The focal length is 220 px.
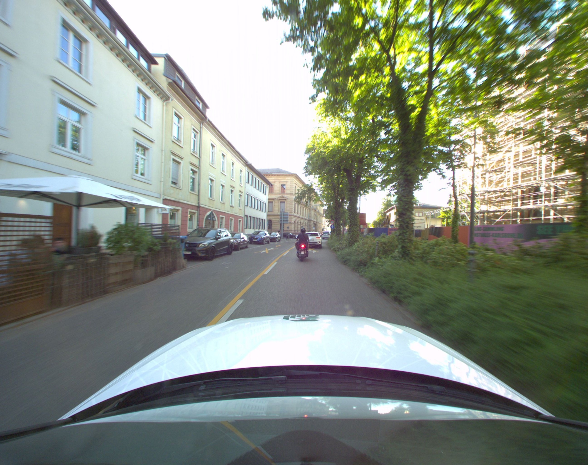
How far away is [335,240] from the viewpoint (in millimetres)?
18416

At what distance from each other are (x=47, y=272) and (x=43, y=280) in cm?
16

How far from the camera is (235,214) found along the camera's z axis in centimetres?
2854

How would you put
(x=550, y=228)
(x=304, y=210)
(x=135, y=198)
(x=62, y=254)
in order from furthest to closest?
1. (x=304, y=210)
2. (x=550, y=228)
3. (x=135, y=198)
4. (x=62, y=254)

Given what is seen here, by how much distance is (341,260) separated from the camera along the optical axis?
10.4 m

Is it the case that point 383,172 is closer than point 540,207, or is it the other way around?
point 383,172

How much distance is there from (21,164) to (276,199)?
51.7 meters

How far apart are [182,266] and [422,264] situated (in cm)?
866

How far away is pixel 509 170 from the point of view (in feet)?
72.8

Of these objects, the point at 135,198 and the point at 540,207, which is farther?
the point at 540,207

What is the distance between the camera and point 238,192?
30129 millimetres

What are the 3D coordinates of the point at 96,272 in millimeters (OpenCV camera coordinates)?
(-4767, 960, 5188)

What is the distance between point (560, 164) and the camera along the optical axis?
7151 mm

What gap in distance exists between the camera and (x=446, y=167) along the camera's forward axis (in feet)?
25.8

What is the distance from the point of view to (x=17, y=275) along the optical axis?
12.9 ft

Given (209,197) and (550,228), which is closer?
(550,228)

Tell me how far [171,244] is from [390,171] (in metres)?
8.03

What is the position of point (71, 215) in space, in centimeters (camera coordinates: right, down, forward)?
(-980, -68, 952)

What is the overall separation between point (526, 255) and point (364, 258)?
410 centimetres

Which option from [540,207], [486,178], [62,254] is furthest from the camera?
[486,178]

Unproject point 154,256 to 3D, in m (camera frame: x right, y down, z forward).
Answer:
(-4.65, 0.80, 7.12)

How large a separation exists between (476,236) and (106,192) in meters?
16.7

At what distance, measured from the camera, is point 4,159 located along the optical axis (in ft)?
22.2
